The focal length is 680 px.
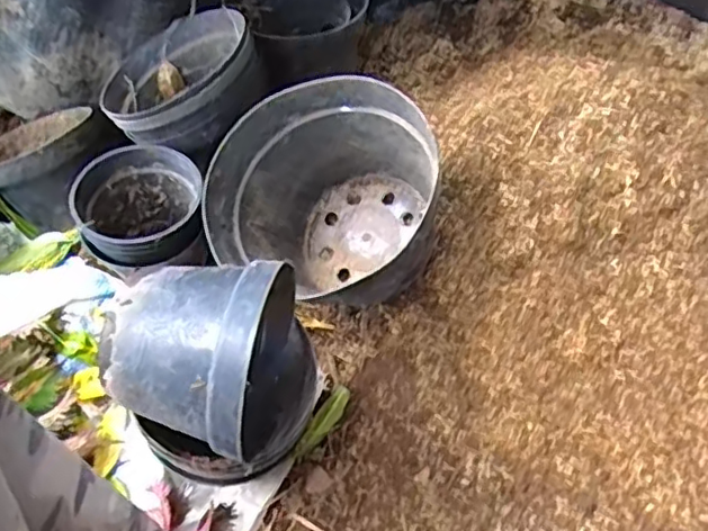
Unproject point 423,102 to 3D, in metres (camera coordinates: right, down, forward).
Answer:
(0.092, -0.214, 0.897)

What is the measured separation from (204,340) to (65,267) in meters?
0.385

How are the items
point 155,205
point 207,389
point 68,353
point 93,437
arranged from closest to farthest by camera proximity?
1. point 207,389
2. point 93,437
3. point 68,353
4. point 155,205

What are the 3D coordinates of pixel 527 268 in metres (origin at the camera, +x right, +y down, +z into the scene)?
(0.169, 0.003, 0.666)

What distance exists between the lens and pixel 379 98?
0.655m

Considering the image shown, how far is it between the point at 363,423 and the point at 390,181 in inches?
10.67

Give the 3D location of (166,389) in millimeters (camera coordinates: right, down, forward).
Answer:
(-124, 82, 449)

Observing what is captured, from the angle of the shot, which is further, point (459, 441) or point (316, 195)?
point (316, 195)

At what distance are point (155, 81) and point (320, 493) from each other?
1.672 feet

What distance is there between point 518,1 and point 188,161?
590 millimetres

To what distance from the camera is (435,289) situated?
72.0 centimetres

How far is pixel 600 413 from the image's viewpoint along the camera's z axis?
2.216ft

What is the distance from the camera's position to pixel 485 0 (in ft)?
3.306

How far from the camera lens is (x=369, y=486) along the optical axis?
660mm

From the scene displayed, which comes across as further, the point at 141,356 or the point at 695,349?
the point at 695,349

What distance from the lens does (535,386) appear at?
67.2 cm

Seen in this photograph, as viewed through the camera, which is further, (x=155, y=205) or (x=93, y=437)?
(x=155, y=205)

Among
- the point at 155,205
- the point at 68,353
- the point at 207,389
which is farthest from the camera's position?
the point at 155,205

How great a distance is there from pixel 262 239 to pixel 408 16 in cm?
46.7

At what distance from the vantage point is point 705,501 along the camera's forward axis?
25.79 inches

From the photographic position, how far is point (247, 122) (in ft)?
2.222

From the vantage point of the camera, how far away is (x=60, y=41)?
2.574 feet

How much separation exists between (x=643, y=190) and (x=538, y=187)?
9.4 cm
